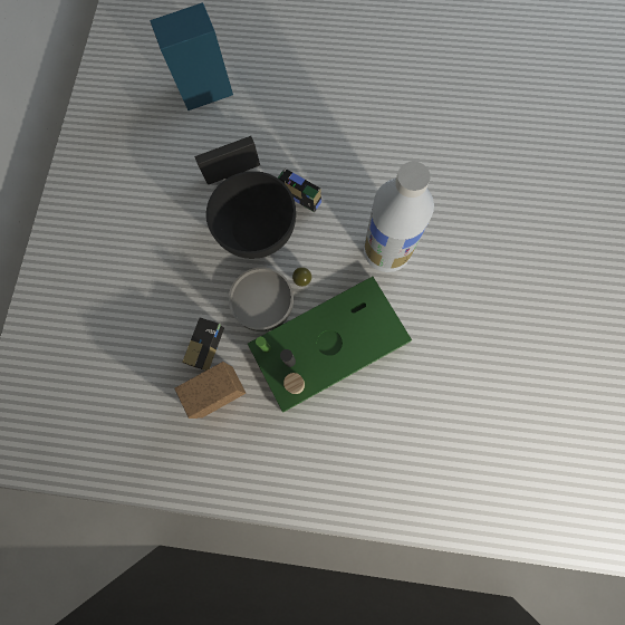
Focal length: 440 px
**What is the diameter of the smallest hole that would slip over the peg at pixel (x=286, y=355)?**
roughly 1.4 centimetres

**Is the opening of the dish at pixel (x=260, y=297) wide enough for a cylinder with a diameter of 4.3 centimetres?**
yes

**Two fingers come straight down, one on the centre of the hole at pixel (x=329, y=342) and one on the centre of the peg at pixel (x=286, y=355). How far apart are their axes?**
roughly 5.3 centimetres

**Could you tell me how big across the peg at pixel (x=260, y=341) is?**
roughly 1.1 centimetres

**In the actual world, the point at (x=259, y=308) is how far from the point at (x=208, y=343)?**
roughly 8.0 centimetres

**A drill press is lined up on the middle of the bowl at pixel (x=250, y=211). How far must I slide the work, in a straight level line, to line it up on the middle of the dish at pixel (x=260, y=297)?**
roughly 10.0 centimetres

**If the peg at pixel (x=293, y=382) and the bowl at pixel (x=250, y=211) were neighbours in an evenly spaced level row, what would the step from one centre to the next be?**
roughly 21.6 centimetres

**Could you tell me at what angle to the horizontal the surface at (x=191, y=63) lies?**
roughly 90 deg

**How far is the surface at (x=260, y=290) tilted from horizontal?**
roughly 0 deg

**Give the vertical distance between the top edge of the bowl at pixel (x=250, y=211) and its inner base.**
roughly 4.8 centimetres

